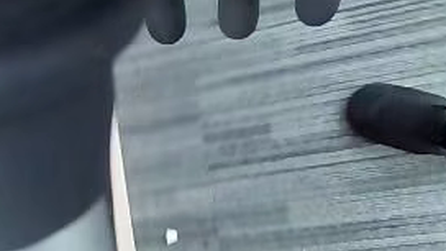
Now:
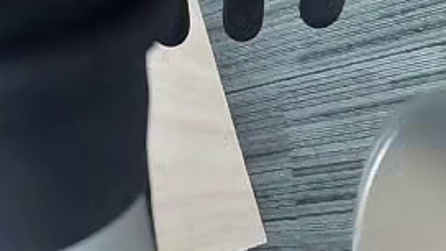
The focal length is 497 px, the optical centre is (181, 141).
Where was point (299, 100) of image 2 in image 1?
[209, 66]
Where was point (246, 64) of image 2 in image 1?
hidden
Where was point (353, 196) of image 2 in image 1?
[263, 159]
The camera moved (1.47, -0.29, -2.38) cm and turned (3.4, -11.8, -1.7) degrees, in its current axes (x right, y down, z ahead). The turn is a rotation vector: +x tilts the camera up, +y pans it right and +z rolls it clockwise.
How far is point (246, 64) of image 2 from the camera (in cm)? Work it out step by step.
In image 1: hidden, so can't triangulate
Depth by eye ~ 68.2 cm
